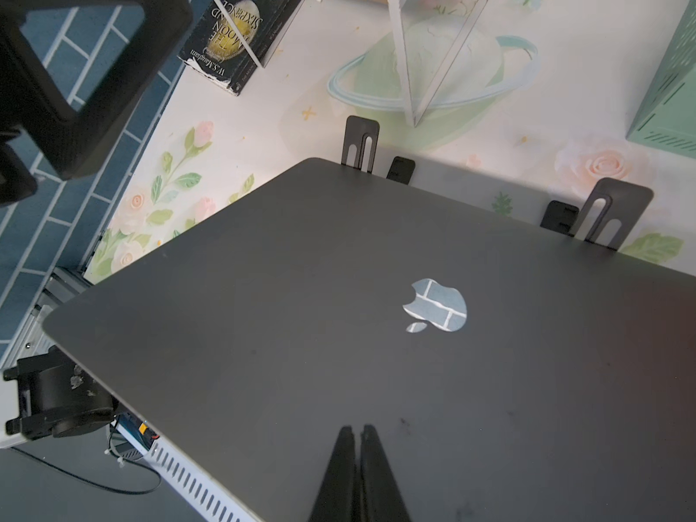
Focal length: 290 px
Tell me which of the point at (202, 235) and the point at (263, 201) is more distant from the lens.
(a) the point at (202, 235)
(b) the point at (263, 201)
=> (b)
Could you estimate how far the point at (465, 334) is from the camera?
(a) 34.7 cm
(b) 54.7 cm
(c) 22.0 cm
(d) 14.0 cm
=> (d)
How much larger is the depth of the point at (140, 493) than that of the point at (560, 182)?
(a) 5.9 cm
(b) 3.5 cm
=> (a)
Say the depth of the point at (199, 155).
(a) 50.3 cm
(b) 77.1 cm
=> (a)
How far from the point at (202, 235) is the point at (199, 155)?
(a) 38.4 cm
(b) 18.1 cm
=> (a)
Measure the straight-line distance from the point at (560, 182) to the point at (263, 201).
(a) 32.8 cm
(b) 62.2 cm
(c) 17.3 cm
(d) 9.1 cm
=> (a)
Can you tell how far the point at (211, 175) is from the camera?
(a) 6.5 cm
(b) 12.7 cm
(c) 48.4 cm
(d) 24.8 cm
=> (c)
